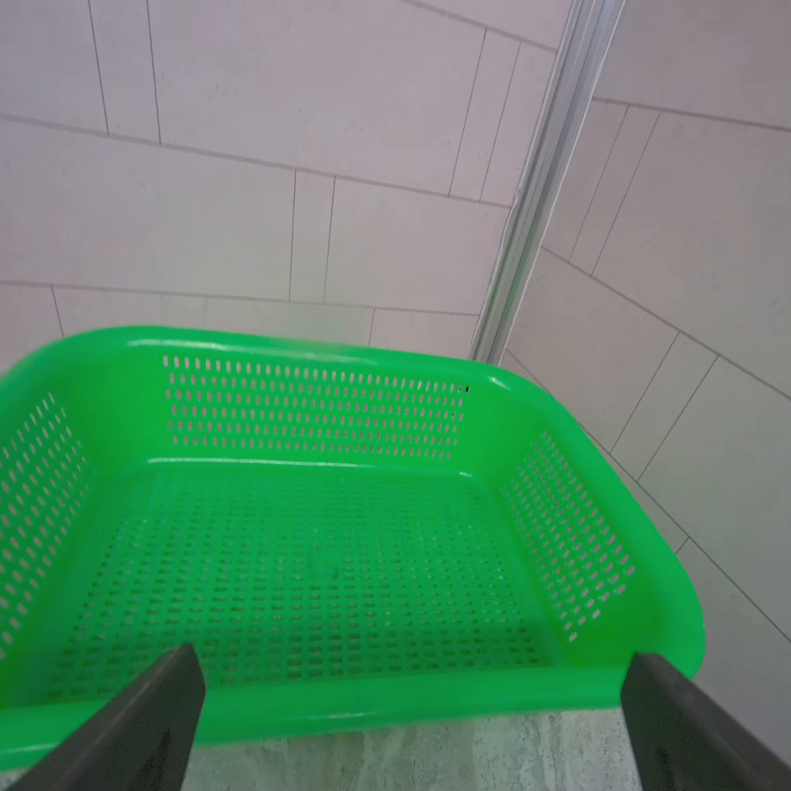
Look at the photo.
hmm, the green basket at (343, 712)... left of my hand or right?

left

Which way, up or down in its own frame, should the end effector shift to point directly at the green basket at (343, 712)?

down

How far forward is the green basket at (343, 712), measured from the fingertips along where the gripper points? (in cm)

about 3.9 cm

